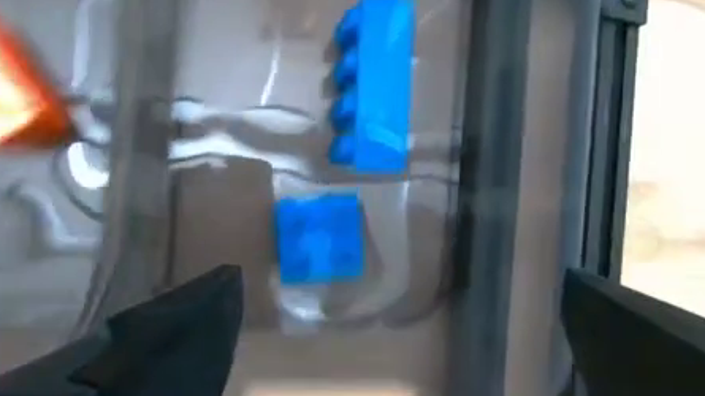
1. Figure out the depth difference between the point at (328, 260) and the closer point at (615, 371)
A. 204 millimeters
B. 71 millimeters
C. 120 millimeters
C
2. What's the depth to the point at (419, 260)?
A. 366 millimeters
B. 230 millimeters
B
3. In this image, is the point at (5, 266) over 80 millimeters away from the camera?
A. No
B. Yes
B
